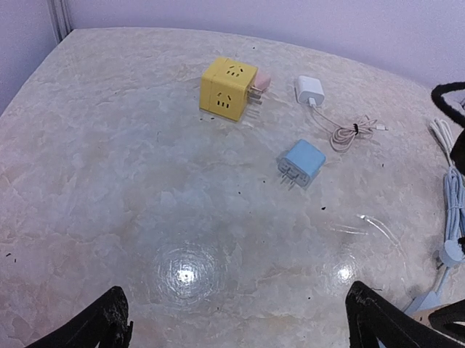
<question>distance left right from fingers to the yellow cube socket seen at (x=227, y=81)?</question>
<answer>left 0.8 cm</answer>
<question>Would moving the gripper 50 cm in its pointing direction leave it still before the yellow cube socket seen at (x=227, y=81)?
A: Yes
B: No</question>
<answer>B</answer>
<question>In camera terms, does the TCP go up or down to point at the yellow cube socket seen at (x=227, y=81)?
A: down
B: up</question>
<answer>B</answer>
